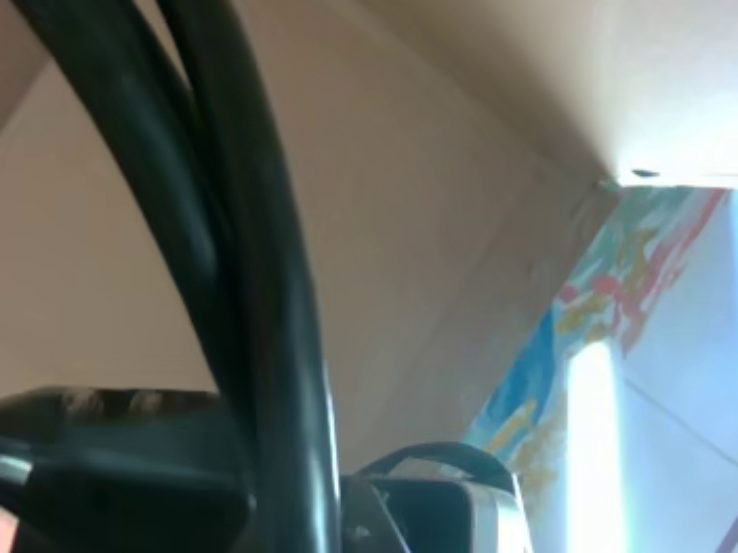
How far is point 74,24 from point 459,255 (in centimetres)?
96.5

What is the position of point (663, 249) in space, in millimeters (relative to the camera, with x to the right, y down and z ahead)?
(1236, -116, 2952)

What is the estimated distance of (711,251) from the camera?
9.886ft

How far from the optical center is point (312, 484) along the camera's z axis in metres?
0.073

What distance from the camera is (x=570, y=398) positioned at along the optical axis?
2.941 metres

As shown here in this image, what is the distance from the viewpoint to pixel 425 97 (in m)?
0.970

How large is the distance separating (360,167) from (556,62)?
0.302 meters

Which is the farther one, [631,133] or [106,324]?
[106,324]

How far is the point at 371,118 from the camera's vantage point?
95.4 cm

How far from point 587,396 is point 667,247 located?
2.348 feet

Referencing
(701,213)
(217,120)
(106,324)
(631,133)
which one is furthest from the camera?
(701,213)

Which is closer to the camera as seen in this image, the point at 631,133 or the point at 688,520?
the point at 631,133

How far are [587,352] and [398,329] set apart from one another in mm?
2125

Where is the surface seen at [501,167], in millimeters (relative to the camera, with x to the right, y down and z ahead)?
(193, -161, 1015)

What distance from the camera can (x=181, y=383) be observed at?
934 millimetres

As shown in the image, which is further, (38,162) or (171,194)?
(38,162)

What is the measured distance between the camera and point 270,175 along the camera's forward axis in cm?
7.1

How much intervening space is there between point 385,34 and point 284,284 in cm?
93.2

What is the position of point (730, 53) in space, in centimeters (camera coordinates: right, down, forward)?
(30.6, -18.9, 59.3)

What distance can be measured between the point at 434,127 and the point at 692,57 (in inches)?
15.88

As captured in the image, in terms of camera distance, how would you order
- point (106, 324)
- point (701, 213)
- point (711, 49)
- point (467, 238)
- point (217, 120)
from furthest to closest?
1. point (701, 213)
2. point (467, 238)
3. point (106, 324)
4. point (711, 49)
5. point (217, 120)

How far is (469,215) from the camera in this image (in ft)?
3.325

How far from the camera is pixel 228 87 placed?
0.070 metres
